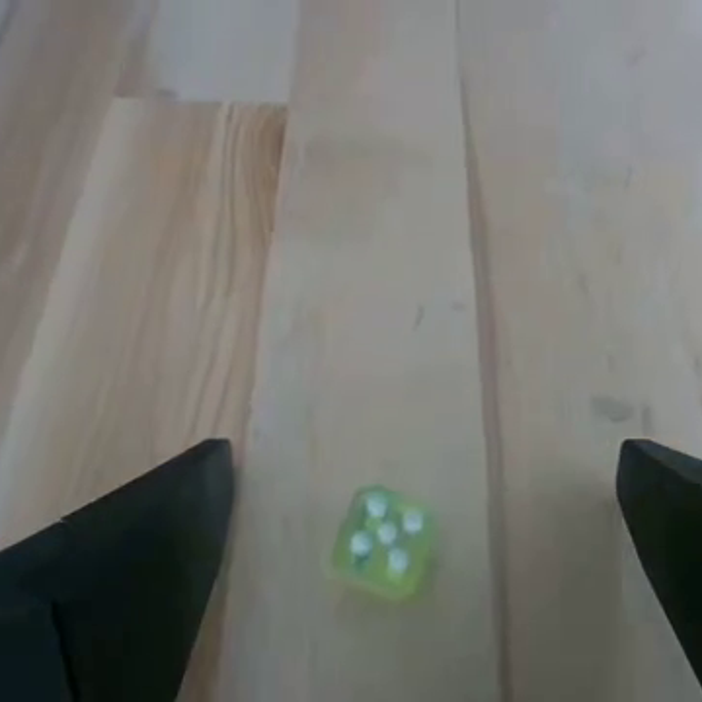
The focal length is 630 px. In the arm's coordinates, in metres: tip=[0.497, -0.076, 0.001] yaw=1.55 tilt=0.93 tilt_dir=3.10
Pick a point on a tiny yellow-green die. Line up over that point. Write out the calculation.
Tiny yellow-green die: at (383, 543)
Spot straight below the gripper: (432, 476)
Offset right in the image ≈ -0.009 m
Offset up in the image ≈ -0.013 m
Image right, in the arm's axes = (cos(yaw), sin(yaw)) = (cos(1.55), sin(1.55)) = (0.021, 1.000)
Image up, in the arm's axes = (-sin(yaw), cos(yaw)) = (-1.000, 0.021)
Move = offset right × image right + offset up × image up = -0.009 × (0.021, 1.000) + (-0.013) × (-1.000, 0.021) = (0.013, -0.009) m
Target = tip + move = (0.497, -0.076) + (0.013, -0.009) = (0.510, -0.085) m
Length of the move = √(0.013² + (-0.009)²) = 0.016 m
Already lined up (within 0.02 m)? 0.016 < 0.02, so yes
